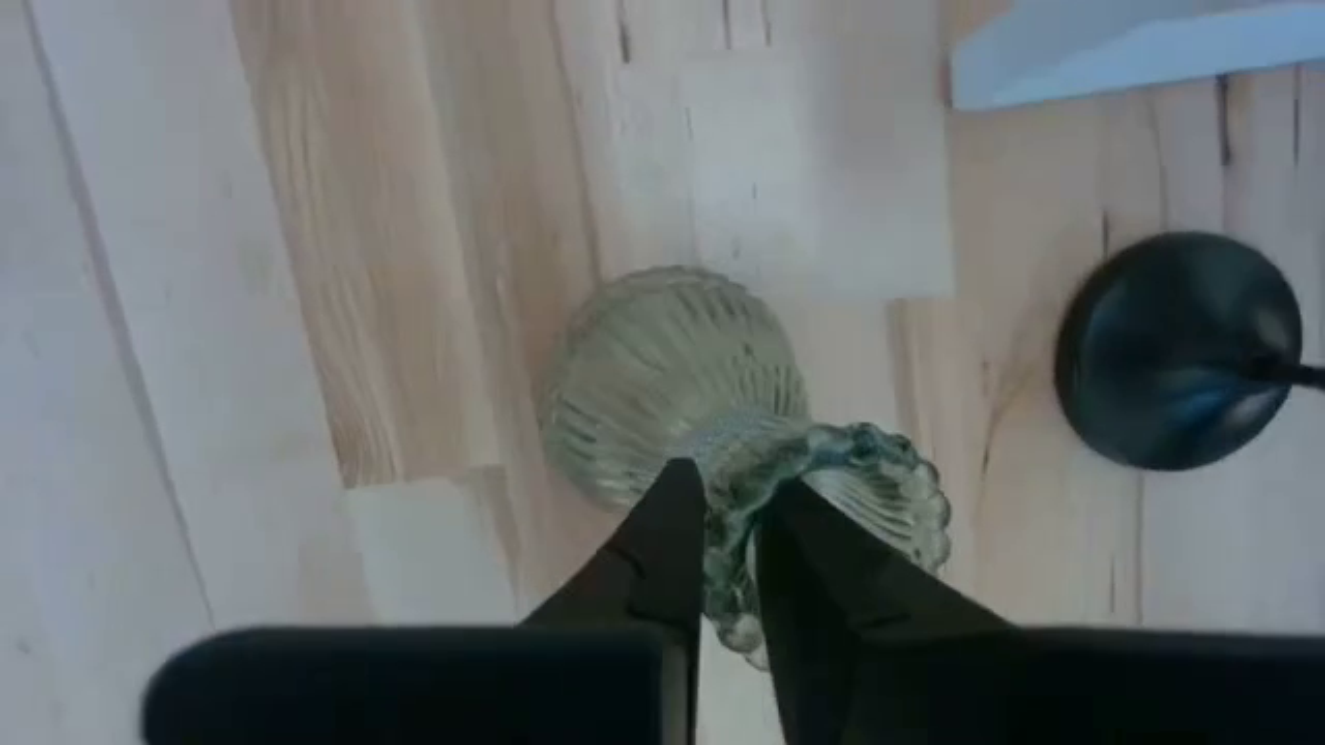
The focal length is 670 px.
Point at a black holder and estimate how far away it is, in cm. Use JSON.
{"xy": [1181, 369], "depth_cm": 17.1}
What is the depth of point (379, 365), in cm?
17.1
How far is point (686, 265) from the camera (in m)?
0.171
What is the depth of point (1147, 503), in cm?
19.2
